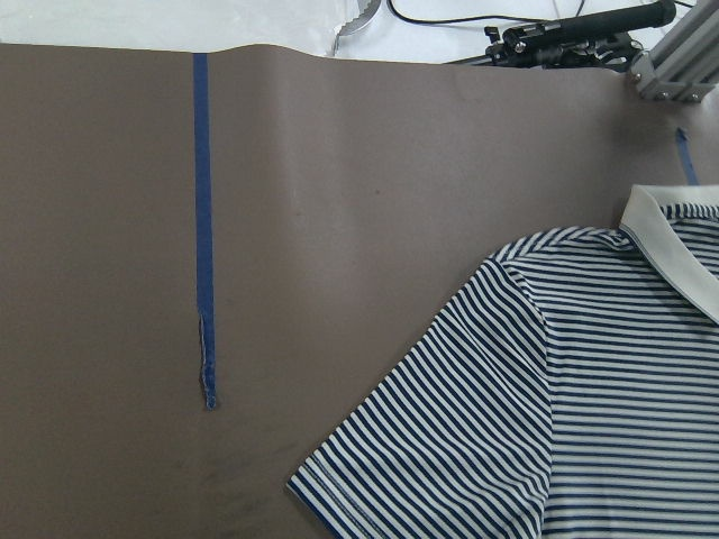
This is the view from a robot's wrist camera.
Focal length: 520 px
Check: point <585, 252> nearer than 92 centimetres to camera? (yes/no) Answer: Yes
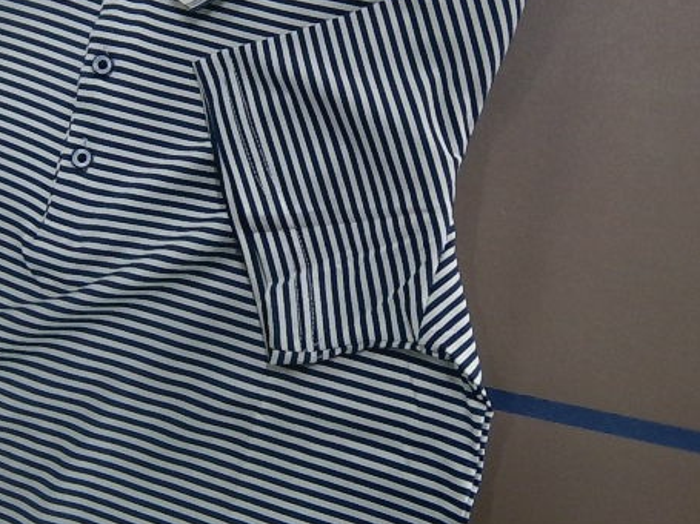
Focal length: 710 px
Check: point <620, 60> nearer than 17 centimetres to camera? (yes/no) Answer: No
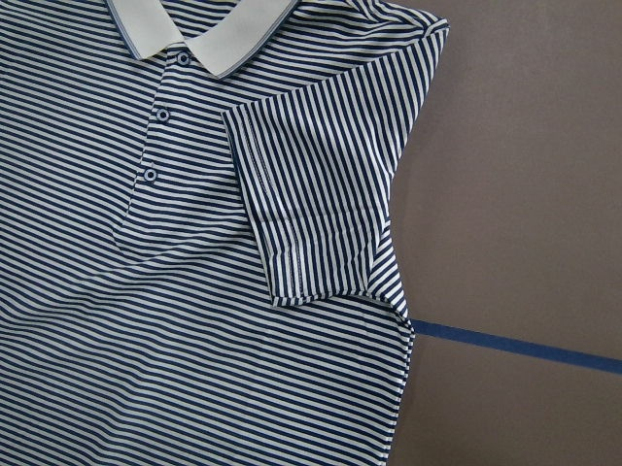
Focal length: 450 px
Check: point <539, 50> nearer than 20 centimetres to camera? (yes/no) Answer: No
